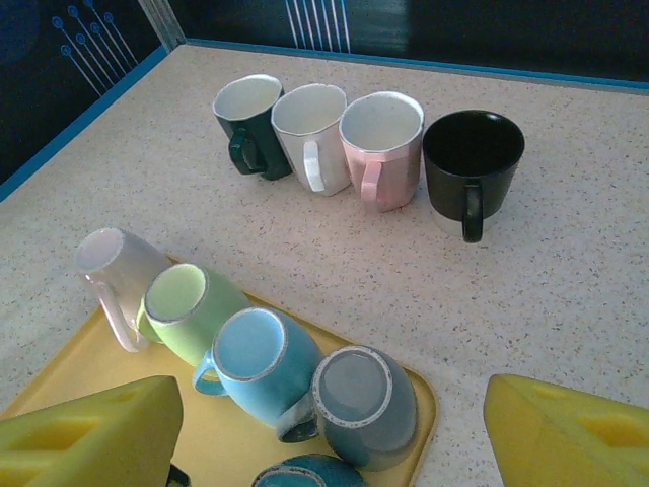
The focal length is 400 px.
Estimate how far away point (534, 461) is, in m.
0.073
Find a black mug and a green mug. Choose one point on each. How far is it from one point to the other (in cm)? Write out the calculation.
Black mug: pixel (474, 147), depth ≈ 39.4 cm
Green mug: pixel (190, 299), depth ≈ 31.7 cm
Offset in the image plane ≈ 29.2 cm
Depth offset = 39.4 - 31.7 = 7.7 cm
Straight-line distance = √(offset in the image plane² + depth offset²) = √(29.2² + 7.7²) = 30.2 cm
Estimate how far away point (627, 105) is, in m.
0.482
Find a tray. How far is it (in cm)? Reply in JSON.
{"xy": [224, 446], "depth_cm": 34.5}
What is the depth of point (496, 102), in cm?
53.0
